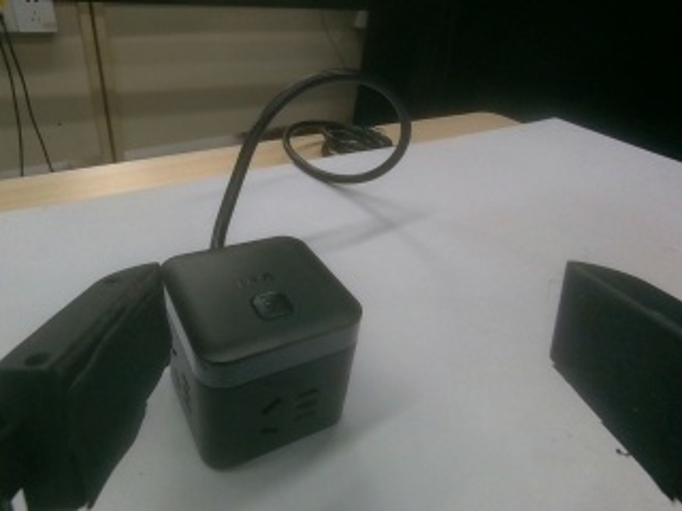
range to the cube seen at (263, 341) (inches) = 5.6
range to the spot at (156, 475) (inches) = 6.2
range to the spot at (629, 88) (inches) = 33.7
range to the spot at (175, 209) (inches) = 12.1
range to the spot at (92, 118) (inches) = 48.7
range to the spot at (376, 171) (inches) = 13.3
